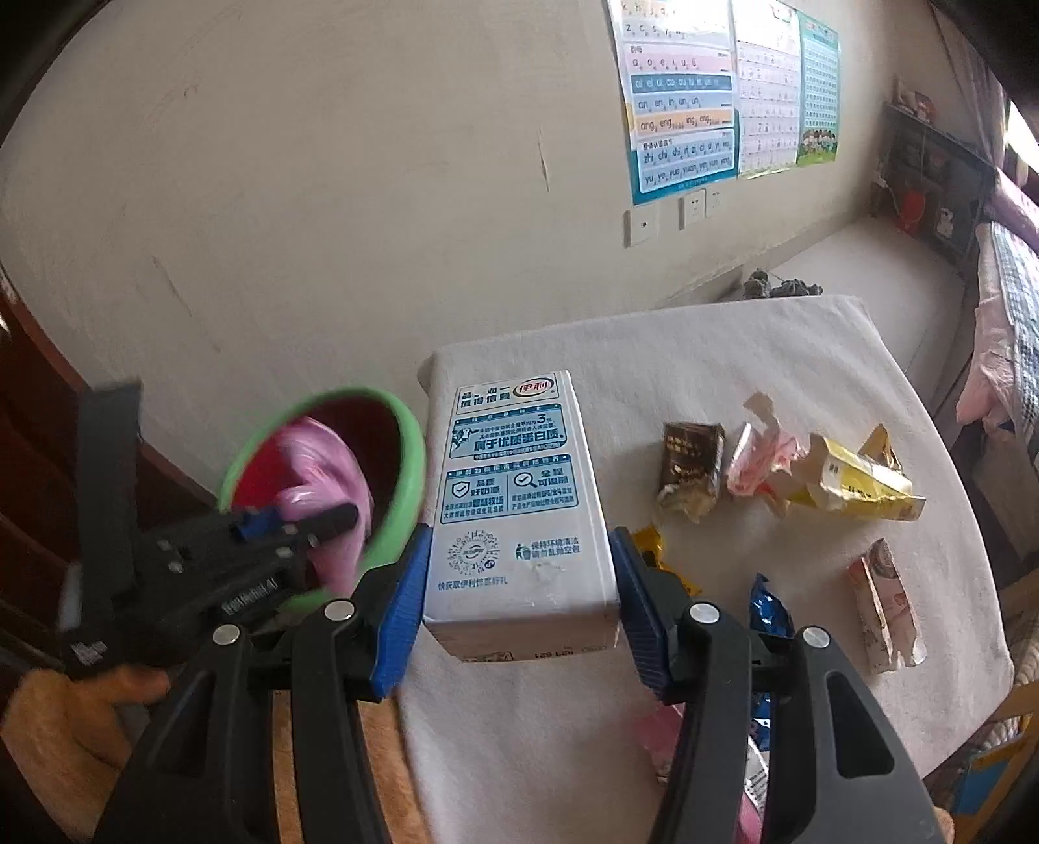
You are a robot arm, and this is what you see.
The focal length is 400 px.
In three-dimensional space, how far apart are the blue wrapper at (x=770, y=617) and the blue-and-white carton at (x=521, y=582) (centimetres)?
The distance is about 18.8 centimetres.
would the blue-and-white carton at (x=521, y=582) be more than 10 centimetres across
No.
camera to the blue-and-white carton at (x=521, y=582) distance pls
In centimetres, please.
The camera is 9.5 centimetres from the blue-and-white carton at (x=521, y=582).
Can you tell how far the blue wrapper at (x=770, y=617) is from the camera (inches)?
Close to 7.3 inches.
